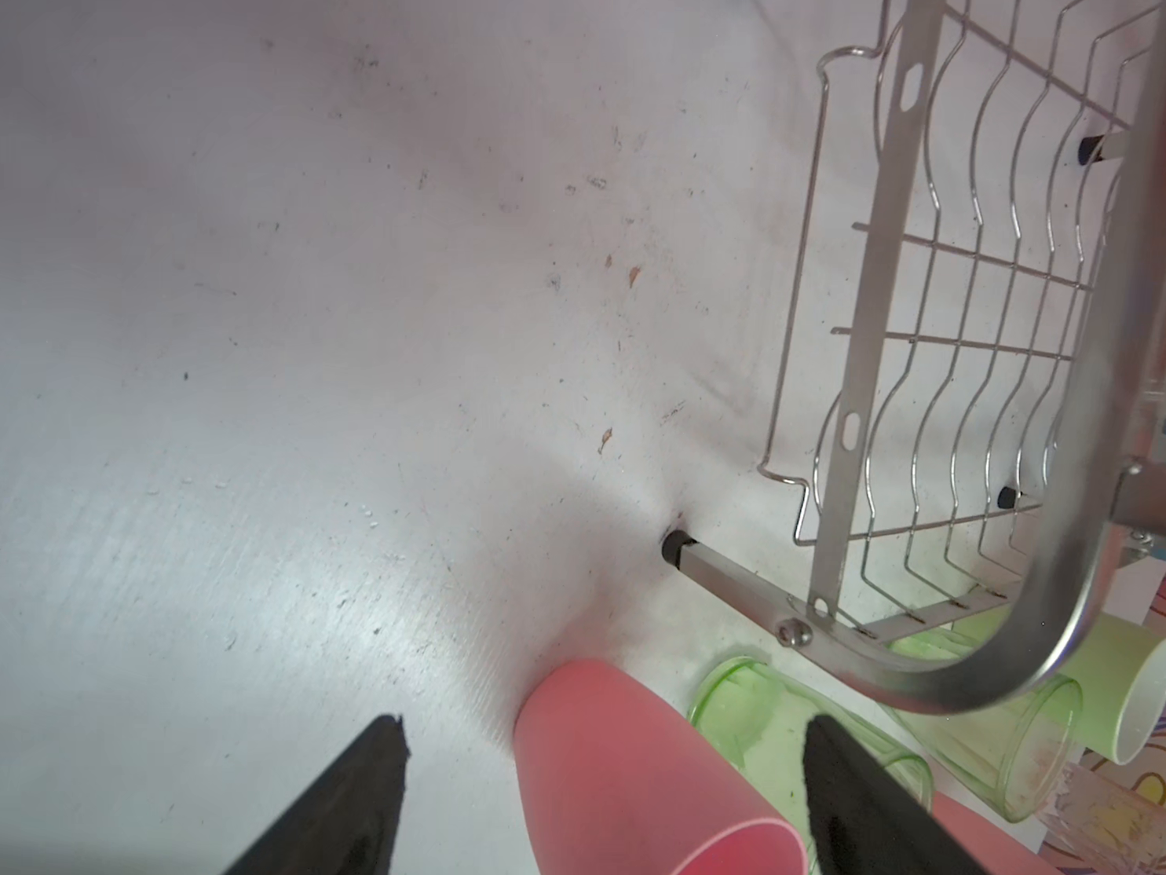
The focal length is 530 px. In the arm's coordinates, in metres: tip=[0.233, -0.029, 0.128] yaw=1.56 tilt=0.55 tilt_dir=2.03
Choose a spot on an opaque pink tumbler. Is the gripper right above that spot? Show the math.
Opaque pink tumbler: pixel (659, 842)
Spot straight below the gripper: (442, 528)
Gap right in the picture: about 0.038 m
Gap up in the picture: about -0.069 m
Picture right, in the arm's axes = (cos(yaw), sin(yaw)) = (cos(1.56), sin(1.56)) = (0.011, 1.000)
Picture up, in the arm's axes = (-sin(yaw), cos(yaw)) = (-1.000, 0.011)
Move = gap right * picture right + gap up * picture up = 0.038 * (0.011, 1.000) + (-0.069) * (-1.000, 0.011) = (0.069, 0.037) m
New position = tip + move = (0.233, -0.029) + (0.069, 0.037) = (0.302, 0.008) m
Distance to move = sqrt(0.069^2 + 0.037^2) = 0.078 m
Lined up (within 0.02 m)? 0.078 >= 0.02, so no
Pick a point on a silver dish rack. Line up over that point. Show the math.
Silver dish rack: pixel (1114, 263)
Spot straight below the gripper: (442, 528)
Gap right in the picture: about 0.104 m
Gap up in the picture: about 0.081 m
Picture right, in the arm's axes = (cos(yaw), sin(yaw)) = (cos(1.56), sin(1.56)) = (0.011, 1.000)
Picture up, in the arm's axes = (-sin(yaw), cos(yaw)) = (-1.000, 0.011)
Move = gap right * picture right + gap up * picture up = 0.104 * (0.011, 1.000) + 0.081 * (-1.000, 0.011) = (-0.080, 0.105) m
New position = tip + move = (0.233, -0.029) + (-0.080, 0.105) = (0.153, 0.076) m
Distance to move = sqrt((-0.080)^2 + 0.105^2) = 0.132 m
Lined up already (within 0.02 m)? 0.132 >= 0.02, so no
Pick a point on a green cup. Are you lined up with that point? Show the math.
Green cup: pixel (1125, 662)
Spot straight below the gripper: (442, 528)
Gap right in the picture: about 0.377 m
Gap up in the picture: about -0.119 m
Picture right, in the arm's axes = (cos(yaw), sin(yaw)) = (cos(1.56), sin(1.56)) = (0.011, 1.000)
Picture up, in the arm's axes = (-sin(yaw), cos(yaw)) = (-1.000, 0.011)
Move = gap right * picture right + gap up * picture up = 0.377 * (0.011, 1.000) + (-0.119) * (-1.000, 0.011) = (0.123, 0.376) m
New position = tip + move = (0.233, -0.029) + (0.123, 0.376) = (0.356, 0.347) m
Distance to move = sqrt(0.123^2 + 0.376^2) = 0.396 m
Lined up (within 0.02 m)? 0.396 >= 0.02, so no
